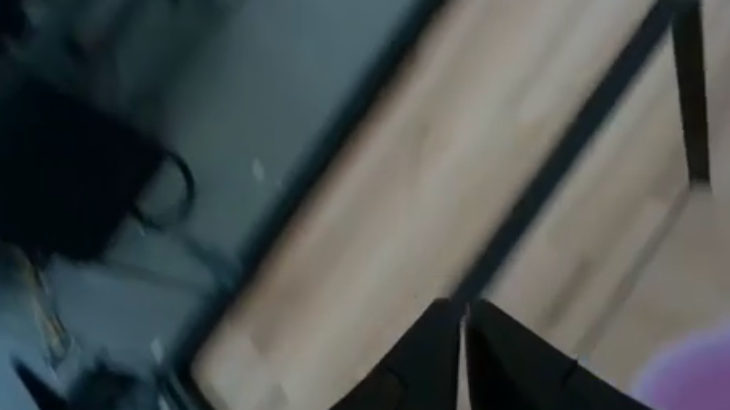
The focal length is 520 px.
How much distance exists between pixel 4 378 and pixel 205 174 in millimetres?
1296

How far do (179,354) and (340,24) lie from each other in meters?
2.048

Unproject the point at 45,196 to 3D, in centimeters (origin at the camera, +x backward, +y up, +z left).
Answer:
(-221.6, 2.8, 128.0)

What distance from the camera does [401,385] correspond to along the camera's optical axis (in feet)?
0.216

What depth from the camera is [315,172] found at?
47.4 cm

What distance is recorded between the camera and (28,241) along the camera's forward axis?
220.8cm

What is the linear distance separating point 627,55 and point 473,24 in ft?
1.034

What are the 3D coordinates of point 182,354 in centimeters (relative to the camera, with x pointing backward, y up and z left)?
(-46.1, -13.1, 15.8)

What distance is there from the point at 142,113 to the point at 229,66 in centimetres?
58.8

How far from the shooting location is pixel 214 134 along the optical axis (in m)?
2.446

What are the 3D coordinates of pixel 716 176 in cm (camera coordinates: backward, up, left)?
(-29.2, 1.8, -21.0)

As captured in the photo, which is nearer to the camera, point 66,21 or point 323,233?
point 323,233

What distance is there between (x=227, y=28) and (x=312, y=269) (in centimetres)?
264.3

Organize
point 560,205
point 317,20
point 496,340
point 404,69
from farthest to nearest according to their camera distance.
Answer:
point 317,20 > point 404,69 > point 560,205 > point 496,340

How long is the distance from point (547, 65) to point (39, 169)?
227.2 centimetres

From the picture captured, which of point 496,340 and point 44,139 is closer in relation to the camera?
point 496,340

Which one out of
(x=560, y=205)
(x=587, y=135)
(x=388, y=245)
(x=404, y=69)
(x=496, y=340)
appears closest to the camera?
(x=496, y=340)

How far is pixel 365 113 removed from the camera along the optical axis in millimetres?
478

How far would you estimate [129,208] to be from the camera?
2451 millimetres

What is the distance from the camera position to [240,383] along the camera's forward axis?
1.409 feet

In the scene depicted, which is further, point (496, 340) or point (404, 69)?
point (404, 69)

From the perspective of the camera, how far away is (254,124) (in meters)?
2.315

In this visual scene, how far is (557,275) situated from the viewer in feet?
1.054
